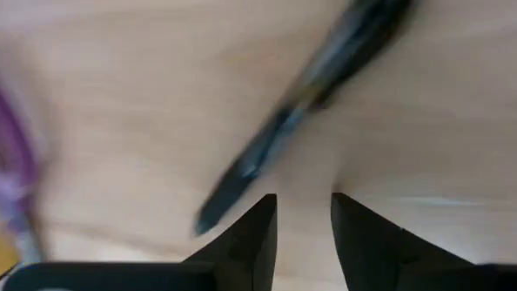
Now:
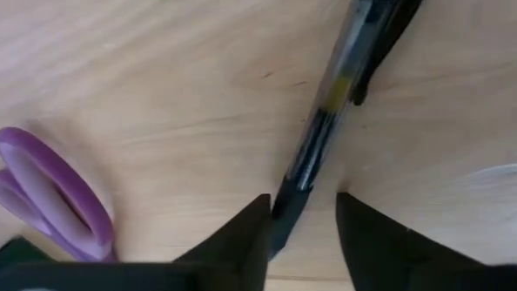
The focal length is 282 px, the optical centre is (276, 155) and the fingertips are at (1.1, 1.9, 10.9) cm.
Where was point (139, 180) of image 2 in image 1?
[84, 127]
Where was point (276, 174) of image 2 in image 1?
[231, 156]
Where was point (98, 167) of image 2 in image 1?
[44, 105]
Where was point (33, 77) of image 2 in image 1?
out of view
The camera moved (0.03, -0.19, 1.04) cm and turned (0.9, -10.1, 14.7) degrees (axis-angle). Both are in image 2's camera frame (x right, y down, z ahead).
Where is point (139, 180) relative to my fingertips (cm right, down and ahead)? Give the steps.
Same point in image 1: (84, 127)
Lens distortion: small, but the shift is too small to rely on once the turn is undone
Estimated depth ~ 12.8 cm
Right of the camera = (x - centre x) * depth / focal length = (139 - 276) * 12.8 / 282 = -6.2 cm
Down from the camera = (y - centre y) * depth / focal length = (180 - 155) * 12.8 / 282 = 1.1 cm
Offset = (right, down, depth) - fingertips = (-6.2, 1.1, 12.8) - (1.1, 1.9, 10.9) = (-7.3, -0.8, 1.9) cm
Between the fingers? no
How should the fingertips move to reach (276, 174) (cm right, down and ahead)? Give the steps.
Same point in image 1: (231, 156)
Lens distortion: small
Without the rotation = (231, 156) rotated by (-0.9, 10.1, -14.7) degrees = (283, 165)
Disparity in y = 165 - 174 = -9 px, too small to triangulate
Estimated depth ~ 10.5 cm
Right of the camera = (x - centre x) * depth / focal length = (276 - 276) * 10.5 / 282 = 0.0 cm
Down from the camera = (y - centre y) * depth / focal length = (174 - 155) * 10.5 / 282 = 0.7 cm
Offset = (right, down, depth) - fingertips = (0.0, 0.7, 10.5) - (1.1, 1.9, 10.9) = (-1.1, -1.2, -0.4) cm
Between the fingers? maybe
